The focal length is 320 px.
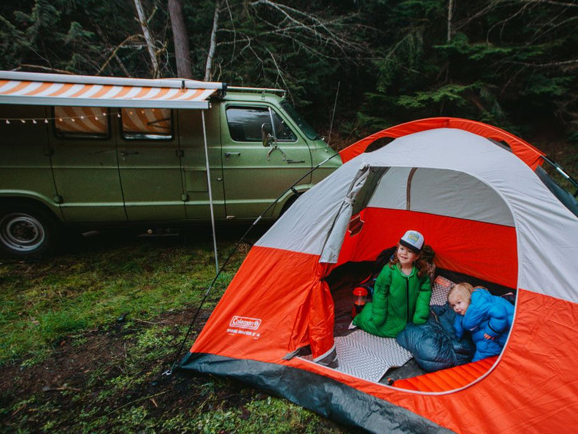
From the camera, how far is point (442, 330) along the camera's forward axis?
2.69 metres

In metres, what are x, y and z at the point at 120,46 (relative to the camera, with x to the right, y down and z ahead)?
(-3.70, -3.76, 7.50)

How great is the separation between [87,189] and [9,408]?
288 cm

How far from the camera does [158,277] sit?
433 centimetres

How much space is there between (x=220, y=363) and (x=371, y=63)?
908 centimetres

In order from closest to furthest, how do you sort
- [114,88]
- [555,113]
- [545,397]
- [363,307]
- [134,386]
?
[545,397]
[134,386]
[363,307]
[114,88]
[555,113]

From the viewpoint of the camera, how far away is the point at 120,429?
7.00ft

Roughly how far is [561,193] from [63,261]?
229 inches

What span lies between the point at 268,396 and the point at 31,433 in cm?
153

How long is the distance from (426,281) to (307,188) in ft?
8.23

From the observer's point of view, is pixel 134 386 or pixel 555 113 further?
pixel 555 113

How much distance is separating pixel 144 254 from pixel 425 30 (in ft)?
30.1

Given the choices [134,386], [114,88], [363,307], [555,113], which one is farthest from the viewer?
[555,113]

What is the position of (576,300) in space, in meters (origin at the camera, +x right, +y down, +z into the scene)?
(1.64, 0.48, 1.65)

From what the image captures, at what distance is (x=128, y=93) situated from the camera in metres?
3.93

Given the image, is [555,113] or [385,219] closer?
[385,219]

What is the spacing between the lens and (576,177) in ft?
24.3

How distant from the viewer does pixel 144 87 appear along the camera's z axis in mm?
4244

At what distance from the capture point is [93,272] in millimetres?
4460

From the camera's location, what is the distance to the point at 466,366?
2.24 meters

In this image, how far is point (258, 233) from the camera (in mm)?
5612

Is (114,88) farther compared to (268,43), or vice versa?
(268,43)

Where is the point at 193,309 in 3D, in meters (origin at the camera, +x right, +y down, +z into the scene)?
(-1.03, 1.02, 3.53)
